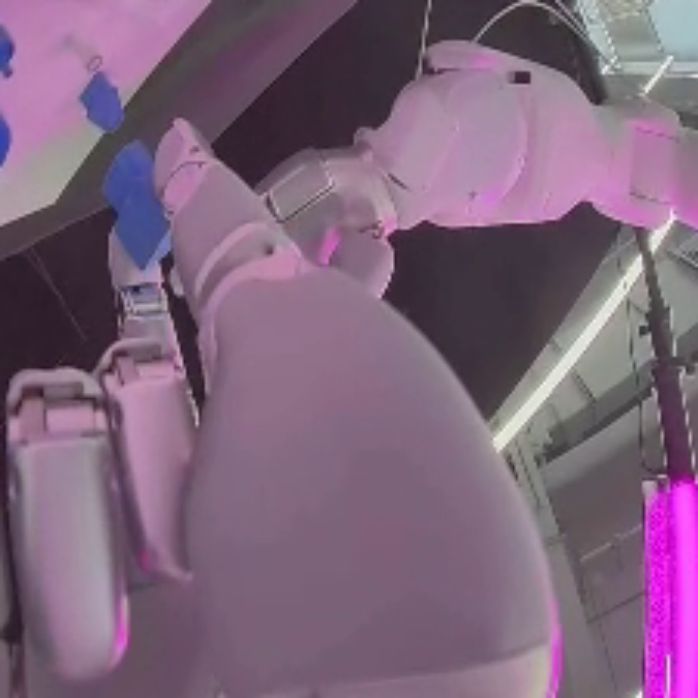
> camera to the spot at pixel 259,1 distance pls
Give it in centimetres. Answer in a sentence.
The spot at pixel 259,1 appears at a camera distance of 28.3 centimetres.
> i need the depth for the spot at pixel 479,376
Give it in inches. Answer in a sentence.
From where the picture was taken, the spot at pixel 479,376 is about 52.8 inches away.
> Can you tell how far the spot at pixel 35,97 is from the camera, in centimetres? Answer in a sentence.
The spot at pixel 35,97 is at a depth of 15.2 centimetres.
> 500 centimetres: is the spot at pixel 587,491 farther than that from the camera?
no
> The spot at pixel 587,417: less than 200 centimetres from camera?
no
